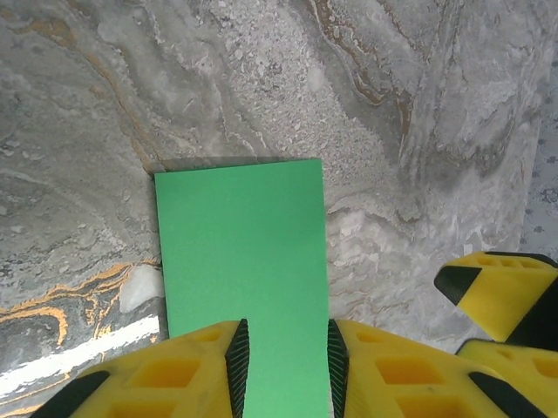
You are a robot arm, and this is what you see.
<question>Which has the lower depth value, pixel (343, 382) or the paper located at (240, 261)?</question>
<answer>Of the paper located at (240, 261) and pixel (343, 382), the one nearer the lens is pixel (343, 382).</answer>
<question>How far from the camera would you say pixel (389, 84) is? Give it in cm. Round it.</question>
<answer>The distance from the camera to pixel (389, 84) is 22 cm.</answer>
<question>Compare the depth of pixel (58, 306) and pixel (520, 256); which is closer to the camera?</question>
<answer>Comparing pixel (58, 306) and pixel (520, 256), the smaller distance from the camera belongs to pixel (58, 306).</answer>
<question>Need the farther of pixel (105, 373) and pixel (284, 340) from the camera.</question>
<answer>Looking at pixel (105, 373) and pixel (284, 340), the one further back is pixel (284, 340).</answer>
